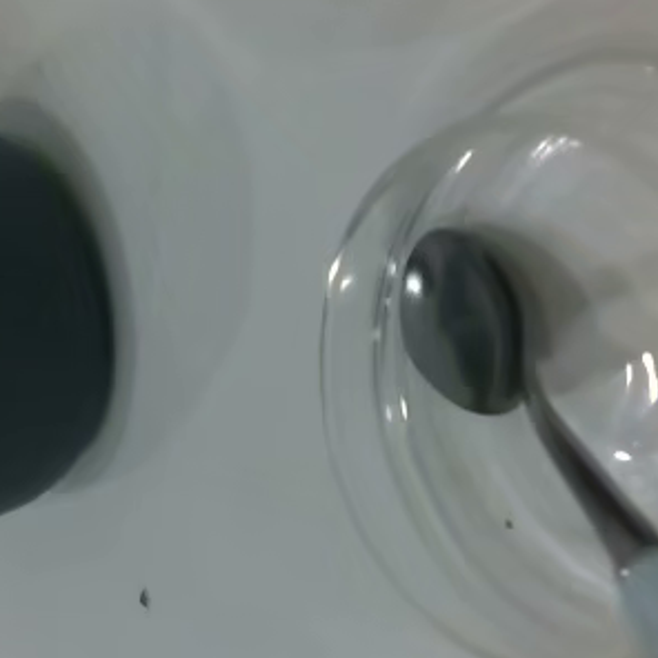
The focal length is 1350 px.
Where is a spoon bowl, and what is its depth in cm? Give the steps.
Location: (463, 323)
Edges: (454, 229), (464, 407)
Size in the image = sqrt((464 - 454)^2 + (407 - 229)^2) = 178 px
Real size: about 2.6 cm
Depth = focal length * real size / size in the image = 1350 * 2.6 / 178 = 19.7 cm
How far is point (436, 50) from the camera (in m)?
0.204
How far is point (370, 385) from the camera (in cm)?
22.9
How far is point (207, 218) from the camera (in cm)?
26.0
